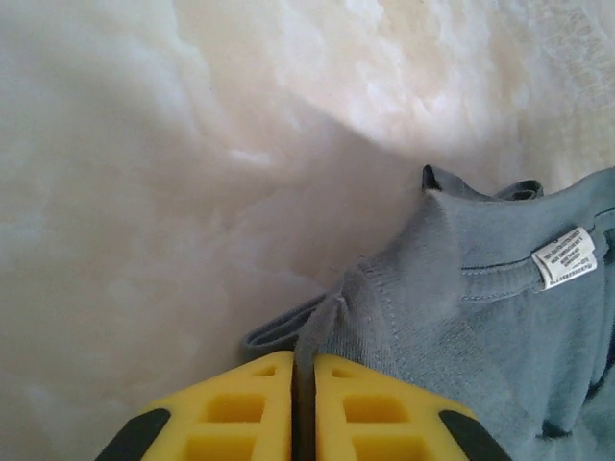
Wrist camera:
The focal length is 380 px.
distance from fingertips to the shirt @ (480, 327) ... 75 mm
